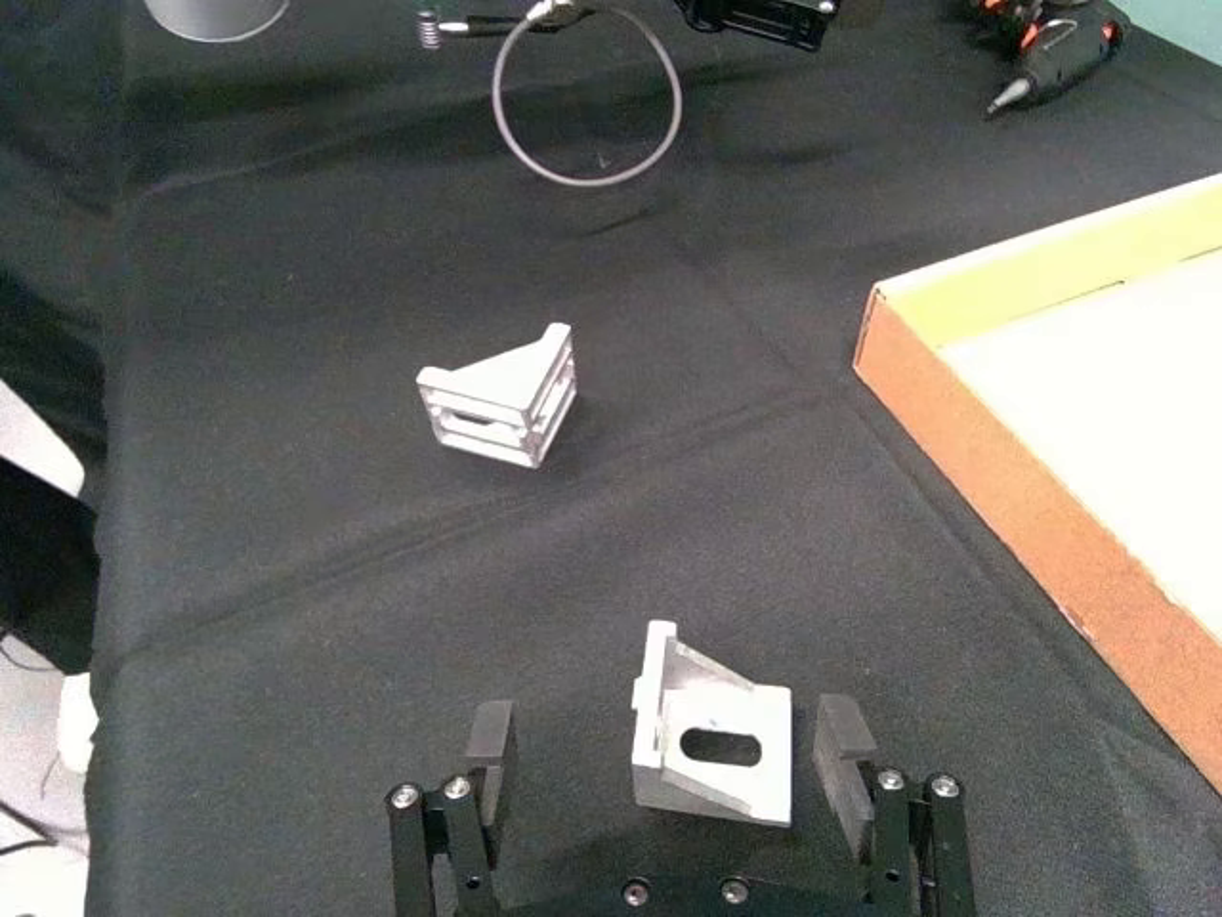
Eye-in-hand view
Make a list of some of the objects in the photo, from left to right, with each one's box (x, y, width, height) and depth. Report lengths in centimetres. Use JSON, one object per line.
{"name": "silver metal corner bracket", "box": [416, 323, 161, 145], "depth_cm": 24.2}
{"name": "silver metal corner bracket", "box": [632, 621, 160, 206], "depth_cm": 20.7}
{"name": "orange cardboard box", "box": [855, 176, 367, 615], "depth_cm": 19.3}

